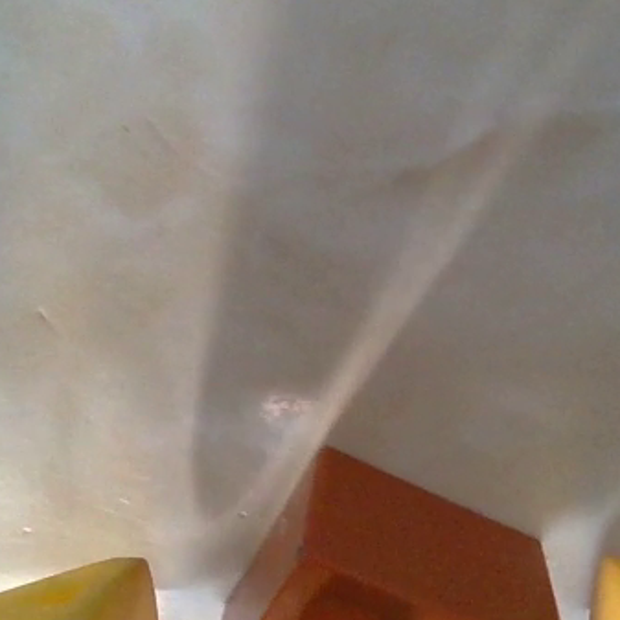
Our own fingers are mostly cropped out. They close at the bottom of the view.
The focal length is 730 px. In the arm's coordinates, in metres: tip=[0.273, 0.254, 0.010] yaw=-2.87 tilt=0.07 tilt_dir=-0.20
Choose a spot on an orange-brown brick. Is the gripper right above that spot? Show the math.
Orange-brown brick: pixel (389, 598)
Going straight down, the gripper lands at: (375, 593)
Gap right in the picture ≈ 0.002 m
Gap up in the picture ≈ 0.013 m
Picture right, in the arm's axes = (cos(yaw), sin(yaw)) = (cos(-2.87), sin(-2.87)) = (-0.963, -0.268)
Picture up, in the arm's axes = (-sin(yaw), cos(yaw)) = (0.268, -0.963)
Move = gap right × picture right + gap up × picture up = 0.002 × (-0.963, -0.268) + 0.013 × (0.268, -0.963) = (0.002, -0.013) m
Goal = tip + move = (0.273, 0.254) + (0.002, -0.013) = (0.275, 0.241) m
Length of the move = √(0.002² + (-0.013)²) = 0.013 m
Lined up (within 0.02 m)? 0.013 < 0.02, so yes
